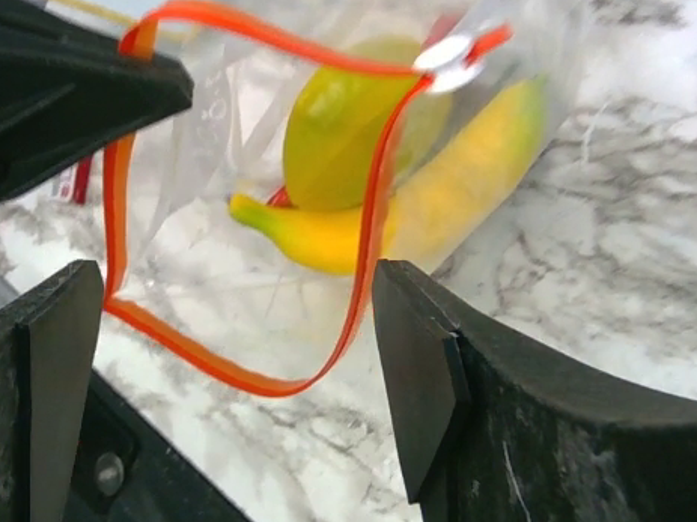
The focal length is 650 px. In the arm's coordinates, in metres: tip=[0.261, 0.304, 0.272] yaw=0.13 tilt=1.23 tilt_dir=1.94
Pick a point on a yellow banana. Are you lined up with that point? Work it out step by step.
Yellow banana: at (446, 196)
Spot straight below the gripper: (518, 329)
Gap right in the picture ≈ 0.004 m
Gap up in the picture ≈ 0.049 m
Picture right, in the arm's axes = (cos(yaw), sin(yaw)) = (cos(0.13), sin(0.13)) = (0.992, 0.130)
Picture up, in the arm's axes = (-sin(yaw), cos(yaw)) = (-0.130, 0.992)
Move = gap right × picture right + gap up × picture up = 0.004 × (0.992, 0.130) + 0.049 × (-0.130, 0.992) = (-0.002, 0.049) m
Goal = tip + move = (0.261, 0.304) + (-0.002, 0.049) = (0.259, 0.353) m
Length of the move = √((-0.002)² + 0.049²) = 0.049 m
Lined up (within 0.02 m)? 0.049 ≥ 0.02, so no
